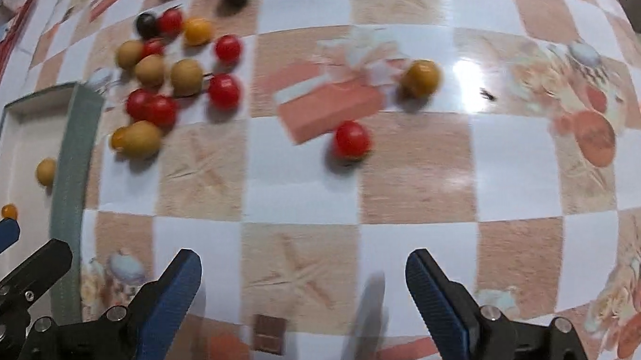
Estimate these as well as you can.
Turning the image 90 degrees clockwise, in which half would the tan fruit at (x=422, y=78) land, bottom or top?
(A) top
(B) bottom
B
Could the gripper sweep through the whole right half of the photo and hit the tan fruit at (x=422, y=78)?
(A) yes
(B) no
A
